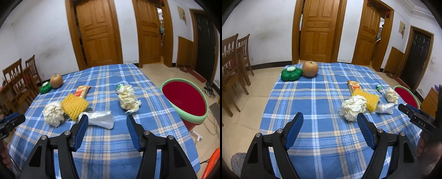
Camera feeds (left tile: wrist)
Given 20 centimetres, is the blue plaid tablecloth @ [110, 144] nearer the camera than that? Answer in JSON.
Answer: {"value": true}
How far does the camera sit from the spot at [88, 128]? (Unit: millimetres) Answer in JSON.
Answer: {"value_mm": 173}
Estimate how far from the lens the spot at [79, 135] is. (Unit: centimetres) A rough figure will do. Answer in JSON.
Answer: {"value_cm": 8}
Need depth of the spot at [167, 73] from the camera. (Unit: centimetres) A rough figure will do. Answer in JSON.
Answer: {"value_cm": 146}
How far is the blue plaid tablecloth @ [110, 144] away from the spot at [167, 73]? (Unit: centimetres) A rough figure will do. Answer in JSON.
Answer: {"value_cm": 192}
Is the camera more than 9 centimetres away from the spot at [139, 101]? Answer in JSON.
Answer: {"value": true}
